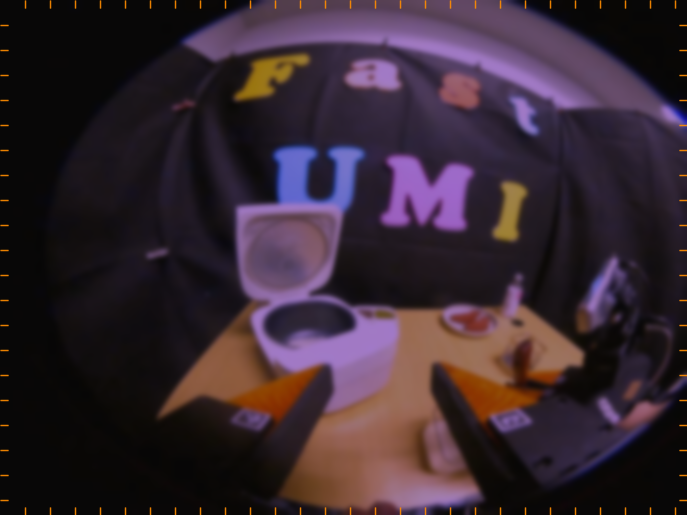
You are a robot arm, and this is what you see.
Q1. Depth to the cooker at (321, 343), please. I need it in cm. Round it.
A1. 35 centimeters or so.

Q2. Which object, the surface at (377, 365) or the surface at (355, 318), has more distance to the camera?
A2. Looks like the surface at (355, 318).

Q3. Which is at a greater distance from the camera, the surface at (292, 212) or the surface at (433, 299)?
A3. That's the surface at (433, 299).

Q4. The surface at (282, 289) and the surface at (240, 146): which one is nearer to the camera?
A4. The surface at (282, 289), by the look of it.

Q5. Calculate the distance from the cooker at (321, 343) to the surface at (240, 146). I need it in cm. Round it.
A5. Best guess: 87 centimeters.

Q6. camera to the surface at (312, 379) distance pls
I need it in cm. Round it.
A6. Somewhere near 12 centimeters.

